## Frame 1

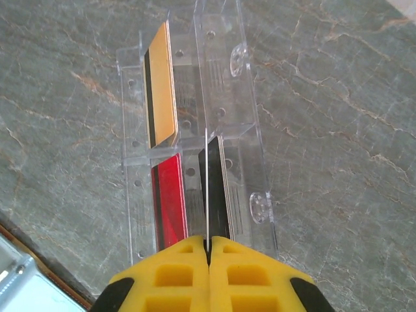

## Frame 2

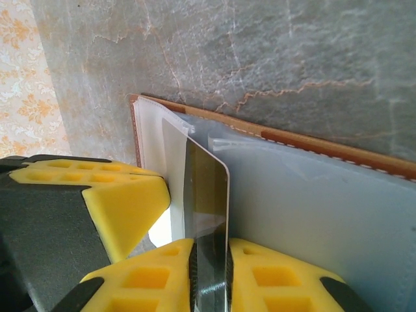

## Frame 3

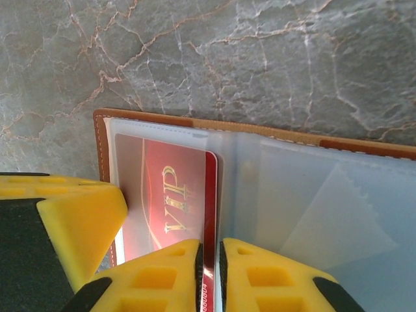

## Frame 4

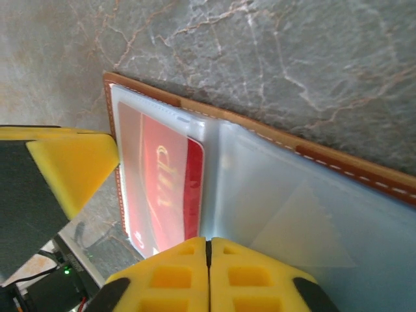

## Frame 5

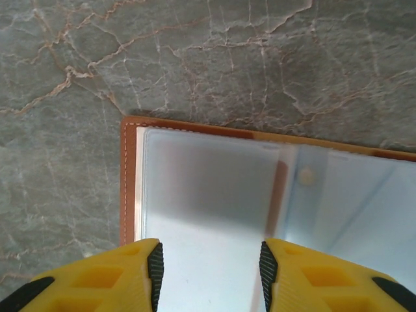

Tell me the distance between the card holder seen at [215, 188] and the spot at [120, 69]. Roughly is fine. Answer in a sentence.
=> I get 7 centimetres.
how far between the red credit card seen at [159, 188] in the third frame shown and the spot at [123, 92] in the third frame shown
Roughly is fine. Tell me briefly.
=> roughly 4 centimetres
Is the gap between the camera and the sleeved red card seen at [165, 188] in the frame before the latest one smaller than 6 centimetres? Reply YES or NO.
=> NO
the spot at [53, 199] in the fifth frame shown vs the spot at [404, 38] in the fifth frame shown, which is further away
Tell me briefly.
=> Probably the spot at [53, 199] in the fifth frame shown.
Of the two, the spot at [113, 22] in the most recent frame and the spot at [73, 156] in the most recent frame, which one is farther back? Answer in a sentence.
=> The spot at [73, 156] in the most recent frame lies farther out.
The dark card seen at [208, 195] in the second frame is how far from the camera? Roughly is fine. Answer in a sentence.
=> It's roughly 9 centimetres from the lens.
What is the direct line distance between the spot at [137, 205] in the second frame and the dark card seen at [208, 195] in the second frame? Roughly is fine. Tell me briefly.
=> Roughly 4 centimetres.
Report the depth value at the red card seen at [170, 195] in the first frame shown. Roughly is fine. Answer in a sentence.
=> It's 17 centimetres away.
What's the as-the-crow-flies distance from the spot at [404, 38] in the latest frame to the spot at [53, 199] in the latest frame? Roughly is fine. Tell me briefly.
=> About 17 centimetres apart.
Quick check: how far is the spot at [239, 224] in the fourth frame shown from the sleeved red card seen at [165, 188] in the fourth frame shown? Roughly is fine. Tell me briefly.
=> approx 3 centimetres
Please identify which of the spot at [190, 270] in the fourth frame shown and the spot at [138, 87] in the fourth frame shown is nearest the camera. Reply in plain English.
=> Should be the spot at [190, 270] in the fourth frame shown.
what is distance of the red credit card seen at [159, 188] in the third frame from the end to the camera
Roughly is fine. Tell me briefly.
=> Somewhere near 10 centimetres.
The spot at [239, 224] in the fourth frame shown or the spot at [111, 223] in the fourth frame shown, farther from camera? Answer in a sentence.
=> I'd go with the spot at [111, 223] in the fourth frame shown.
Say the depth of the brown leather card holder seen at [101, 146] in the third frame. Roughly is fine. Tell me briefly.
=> 12 centimetres or so.
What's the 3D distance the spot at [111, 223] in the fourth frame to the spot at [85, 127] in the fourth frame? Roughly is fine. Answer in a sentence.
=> The distance is about 8 centimetres.
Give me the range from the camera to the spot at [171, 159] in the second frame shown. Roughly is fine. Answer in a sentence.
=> It's 12 centimetres away.
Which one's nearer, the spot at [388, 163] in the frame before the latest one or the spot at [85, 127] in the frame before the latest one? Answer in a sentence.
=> It's the spot at [388, 163] in the frame before the latest one.
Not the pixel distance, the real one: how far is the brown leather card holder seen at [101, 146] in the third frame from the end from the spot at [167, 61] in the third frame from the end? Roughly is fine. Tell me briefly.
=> Roughly 6 centimetres in a straight line.
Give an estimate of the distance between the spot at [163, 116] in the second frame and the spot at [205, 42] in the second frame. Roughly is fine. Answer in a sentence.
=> It's about 4 centimetres.
